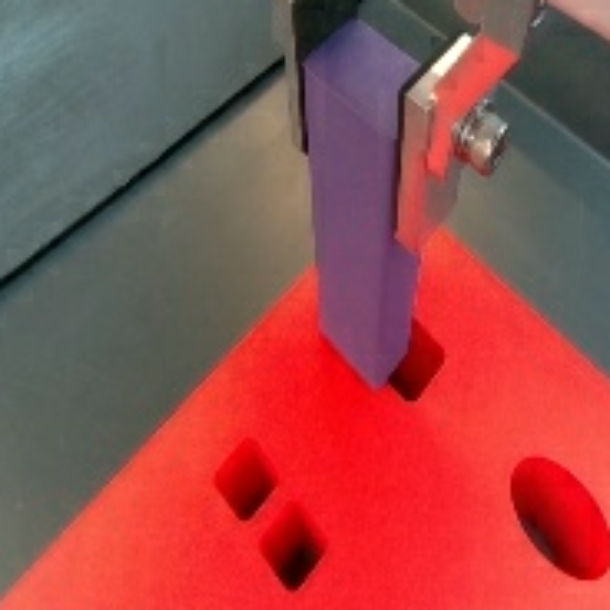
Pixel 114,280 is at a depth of 289 mm.
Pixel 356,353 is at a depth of 191 mm.
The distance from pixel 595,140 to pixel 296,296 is 215 mm.
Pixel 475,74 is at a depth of 104 mm.
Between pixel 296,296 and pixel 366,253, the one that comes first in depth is pixel 366,253.
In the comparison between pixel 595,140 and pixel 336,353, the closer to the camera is pixel 336,353.
